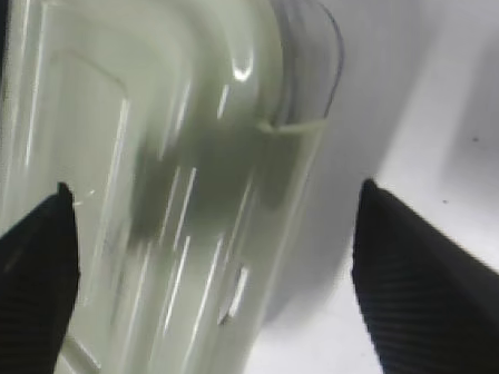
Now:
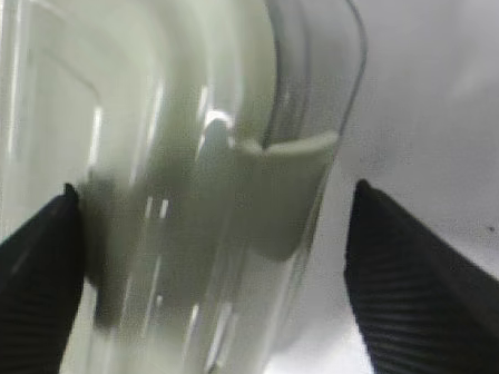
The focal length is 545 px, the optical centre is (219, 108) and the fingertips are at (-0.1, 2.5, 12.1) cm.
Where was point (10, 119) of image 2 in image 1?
[31, 114]
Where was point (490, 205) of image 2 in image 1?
[442, 181]
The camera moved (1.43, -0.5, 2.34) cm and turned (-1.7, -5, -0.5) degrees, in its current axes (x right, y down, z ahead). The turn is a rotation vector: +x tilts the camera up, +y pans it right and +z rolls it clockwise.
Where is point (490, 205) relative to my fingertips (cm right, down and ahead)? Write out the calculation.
Match in image 1: (442, 181)
Lens distortion: small
Corrected for the turn = (442, 181) rotated by (1.7, 5, 0.5) degrees = (498, 169)
Shift in y = 169 − 205 = -36 px
Pixels from centre = 169 − 108 = 61 px
Depth = (focal length × move down − pixels from centre × move ahead) ÷ shift = (545 × (-0.5) − 61 × 2.34) ÷ (-36) = (-272.5 − 142.74) ÷ (-36) = -415.24 ÷ (-36) = 11.5 cm
Right of the camera = (x − centre x) × depth ÷ focal length = (490 − 219) × 11.5 ÷ 545 = 5.7 cm
Down from the camera = (y − centre y) × depth ÷ focal length = (205 − 108) × 11.5 ÷ 545 = 2.0 cm
Offset = (right, down, depth) − fingertips = (5.7, 2.0, 11.5) − (-0.1, 2.5, 12.1) = (5.8, -0.5, -0.6) cm
If I closed now, would that point be between the fingertips? no
